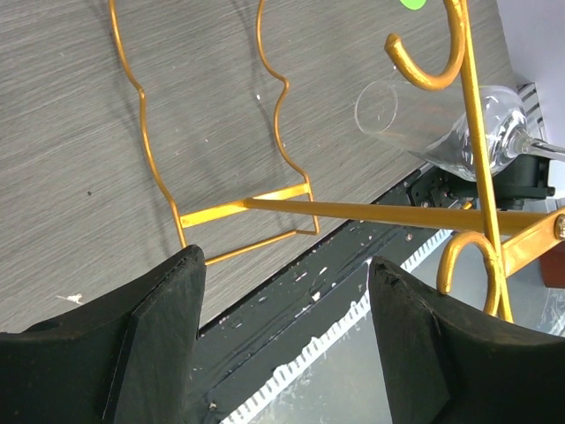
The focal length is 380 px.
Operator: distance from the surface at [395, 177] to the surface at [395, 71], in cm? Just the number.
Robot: 15.1
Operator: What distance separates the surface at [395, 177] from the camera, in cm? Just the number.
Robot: 54.9
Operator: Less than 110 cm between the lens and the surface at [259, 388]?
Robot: Yes.
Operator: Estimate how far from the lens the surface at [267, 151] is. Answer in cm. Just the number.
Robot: 44.4
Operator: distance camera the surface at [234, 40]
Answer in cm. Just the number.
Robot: 41.7
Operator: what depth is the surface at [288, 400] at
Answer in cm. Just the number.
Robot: 47.1
